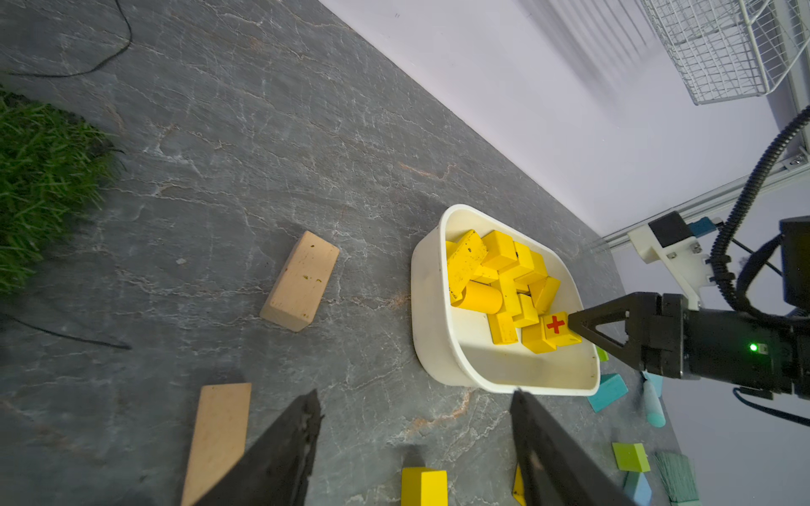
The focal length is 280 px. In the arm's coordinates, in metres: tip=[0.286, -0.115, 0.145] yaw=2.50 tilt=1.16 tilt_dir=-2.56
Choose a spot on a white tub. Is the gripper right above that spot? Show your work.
White tub: pixel (460, 355)
Spot straight below the gripper: (282, 426)
Gap right in the picture ≈ 0.095 m
Gap up in the picture ≈ 0.041 m
Picture right, in the arm's axes = (cos(yaw), sin(yaw)) = (cos(2.50), sin(2.50)) = (-0.801, 0.598)
Picture up, in the arm's axes = (-sin(yaw), cos(yaw)) = (-0.598, -0.801)
Move = gap right * picture right + gap up * picture up = 0.095 * (-0.801, 0.598) + 0.041 * (-0.598, -0.801) = (-0.101, 0.024) m
Goal = tip + move = (0.286, -0.115) + (-0.101, 0.024) = (0.185, -0.091) m
Length of the move = sqrt((-0.101)^2 + 0.024^2) = 0.104 m
Lined up (within 0.02 m)? 0.104 >= 0.02, so no
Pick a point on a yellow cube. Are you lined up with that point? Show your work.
Yellow cube: pixel (527, 318)
Spot straight below the gripper: (282, 426)
Gap right in the picture ≈ 0.250 m
Gap up in the picture ≈ 0.108 m
Picture right, in the arm's axes = (cos(yaw), sin(yaw)) = (cos(2.50), sin(2.50)) = (-0.801, 0.598)
Picture up, in the arm's axes = (-sin(yaw), cos(yaw)) = (-0.598, -0.801)
Move = gap right * picture right + gap up * picture up = 0.250 * (-0.801, 0.598) + 0.108 * (-0.598, -0.801) = (-0.265, 0.063) m
Goal = tip + move = (0.286, -0.115) + (-0.265, 0.063) = (0.021, -0.052) m
Length of the move = sqrt((-0.265)^2 + 0.063^2) = 0.272 m
Lined up (within 0.02 m)? 0.272 >= 0.02, so no
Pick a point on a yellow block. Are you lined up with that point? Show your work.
Yellow block: pixel (423, 480)
Spot straight below the gripper: (282, 426)
Gap right in the picture ≈ 0.095 m
Gap up in the picture ≈ -0.030 m
Picture right, in the arm's axes = (cos(yaw), sin(yaw)) = (cos(2.50), sin(2.50)) = (-0.801, 0.598)
Picture up, in the arm's axes = (-sin(yaw), cos(yaw)) = (-0.598, -0.801)
Move = gap right * picture right + gap up * picture up = 0.095 * (-0.801, 0.598) + (-0.030) * (-0.598, -0.801) = (-0.058, 0.081) m
Goal = tip + move = (0.286, -0.115) + (-0.058, 0.081) = (0.228, -0.034) m
Length of the move = sqrt((-0.058)^2 + 0.081^2) = 0.100 m
Lined up (within 0.02 m)? 0.100 >= 0.02, so no
